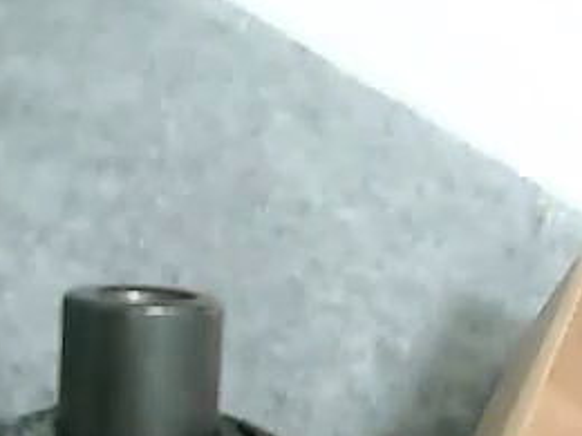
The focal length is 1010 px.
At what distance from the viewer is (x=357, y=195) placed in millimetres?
418

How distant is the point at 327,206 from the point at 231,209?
45 mm

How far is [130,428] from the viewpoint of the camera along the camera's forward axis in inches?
4.14

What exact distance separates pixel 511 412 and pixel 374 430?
0.060m

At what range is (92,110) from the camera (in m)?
0.395

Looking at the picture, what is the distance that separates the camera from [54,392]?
269 mm

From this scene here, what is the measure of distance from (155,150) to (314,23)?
161 mm

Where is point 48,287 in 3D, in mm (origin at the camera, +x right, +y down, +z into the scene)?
(-74, 21, 302)

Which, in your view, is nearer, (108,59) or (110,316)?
(110,316)

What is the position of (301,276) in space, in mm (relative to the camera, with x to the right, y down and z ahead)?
(4, 21, 357)

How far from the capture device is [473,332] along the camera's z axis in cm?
36.9

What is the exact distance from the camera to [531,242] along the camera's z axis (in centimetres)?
43.6

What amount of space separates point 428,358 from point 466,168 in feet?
0.478

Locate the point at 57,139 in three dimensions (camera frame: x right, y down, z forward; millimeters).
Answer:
(-87, -29, 370)

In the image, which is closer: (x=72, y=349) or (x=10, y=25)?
(x=72, y=349)

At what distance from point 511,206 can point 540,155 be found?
0.039 metres

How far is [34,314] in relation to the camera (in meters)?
0.291

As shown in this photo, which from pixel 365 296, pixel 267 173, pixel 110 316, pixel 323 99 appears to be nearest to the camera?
pixel 110 316

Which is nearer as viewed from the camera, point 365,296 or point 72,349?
point 72,349

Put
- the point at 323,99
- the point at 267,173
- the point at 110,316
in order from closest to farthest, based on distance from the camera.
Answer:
1. the point at 110,316
2. the point at 267,173
3. the point at 323,99

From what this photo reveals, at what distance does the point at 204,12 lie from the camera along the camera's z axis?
50.8 cm

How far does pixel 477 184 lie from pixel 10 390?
10.25 inches

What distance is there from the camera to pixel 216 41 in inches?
19.14
